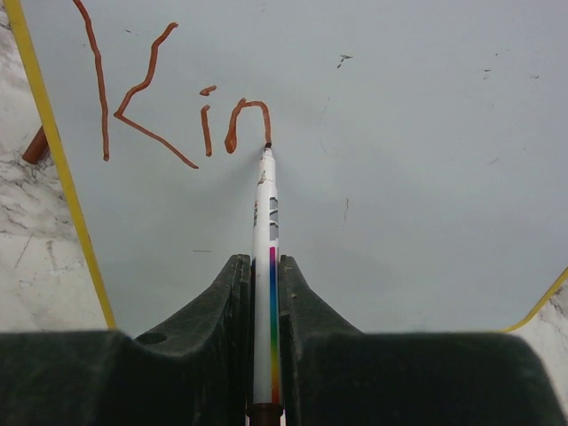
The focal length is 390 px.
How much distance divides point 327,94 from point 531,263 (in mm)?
212

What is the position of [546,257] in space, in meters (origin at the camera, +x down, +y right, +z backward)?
(0.033, 0.192, -0.282)

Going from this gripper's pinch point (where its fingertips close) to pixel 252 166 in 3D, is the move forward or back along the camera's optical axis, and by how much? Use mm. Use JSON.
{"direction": "forward", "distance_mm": 56}

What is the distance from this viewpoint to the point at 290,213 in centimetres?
22.9

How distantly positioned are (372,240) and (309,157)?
7.8 cm

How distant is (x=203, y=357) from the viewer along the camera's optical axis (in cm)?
5.6

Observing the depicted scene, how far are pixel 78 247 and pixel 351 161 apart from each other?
0.828 feet

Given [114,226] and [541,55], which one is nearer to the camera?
[541,55]

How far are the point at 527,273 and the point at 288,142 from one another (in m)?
0.221

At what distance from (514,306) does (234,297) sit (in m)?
0.304

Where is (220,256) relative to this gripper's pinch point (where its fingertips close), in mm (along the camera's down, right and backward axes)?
(8, -34, -96)

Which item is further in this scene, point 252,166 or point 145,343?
point 252,166

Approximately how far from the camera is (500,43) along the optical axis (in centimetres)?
17.7

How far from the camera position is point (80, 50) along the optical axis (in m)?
0.160

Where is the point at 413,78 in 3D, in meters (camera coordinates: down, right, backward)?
(-0.064, 0.061, -0.184)

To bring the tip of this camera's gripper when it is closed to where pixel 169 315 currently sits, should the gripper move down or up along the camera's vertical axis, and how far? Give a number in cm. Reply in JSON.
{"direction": "down", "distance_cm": 5.4}

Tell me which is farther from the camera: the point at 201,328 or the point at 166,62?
the point at 166,62

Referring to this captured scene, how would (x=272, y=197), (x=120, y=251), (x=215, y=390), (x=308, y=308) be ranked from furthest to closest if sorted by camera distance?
(x=120, y=251), (x=272, y=197), (x=308, y=308), (x=215, y=390)

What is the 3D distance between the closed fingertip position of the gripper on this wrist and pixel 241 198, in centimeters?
7.7

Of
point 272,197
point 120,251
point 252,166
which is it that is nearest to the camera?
point 272,197

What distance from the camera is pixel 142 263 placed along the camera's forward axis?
0.242 metres

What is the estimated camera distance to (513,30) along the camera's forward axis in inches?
6.85

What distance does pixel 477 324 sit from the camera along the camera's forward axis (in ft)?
1.085

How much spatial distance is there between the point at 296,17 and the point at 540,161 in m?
0.166

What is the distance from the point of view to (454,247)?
0.262 metres

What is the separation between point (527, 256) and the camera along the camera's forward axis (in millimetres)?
278

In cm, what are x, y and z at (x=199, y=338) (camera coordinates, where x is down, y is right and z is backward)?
(2.4, -1.6, -7.3)
